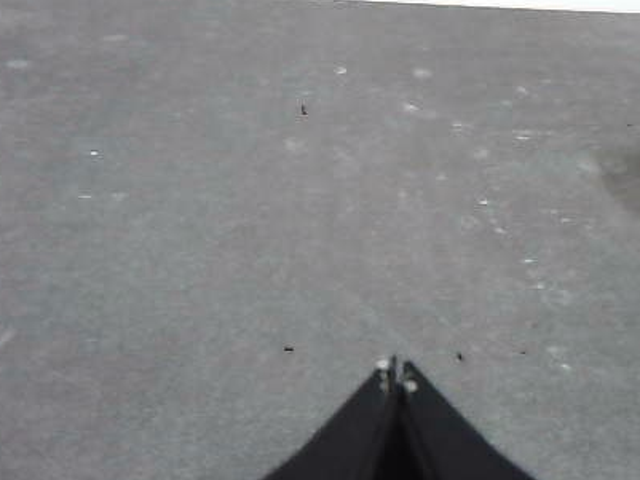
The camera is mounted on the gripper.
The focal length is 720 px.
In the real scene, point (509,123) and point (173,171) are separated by 0.231 m, point to point.
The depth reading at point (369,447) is 0.098 m.
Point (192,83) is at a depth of 0.541 m.
